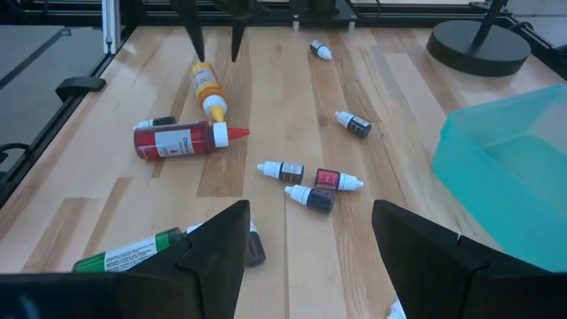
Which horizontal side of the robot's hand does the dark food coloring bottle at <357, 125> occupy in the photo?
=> right
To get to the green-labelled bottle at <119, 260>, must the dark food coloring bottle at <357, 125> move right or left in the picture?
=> left
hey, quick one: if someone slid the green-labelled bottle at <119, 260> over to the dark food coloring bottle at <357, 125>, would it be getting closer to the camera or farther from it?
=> farther
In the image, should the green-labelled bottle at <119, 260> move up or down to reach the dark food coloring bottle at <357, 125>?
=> up
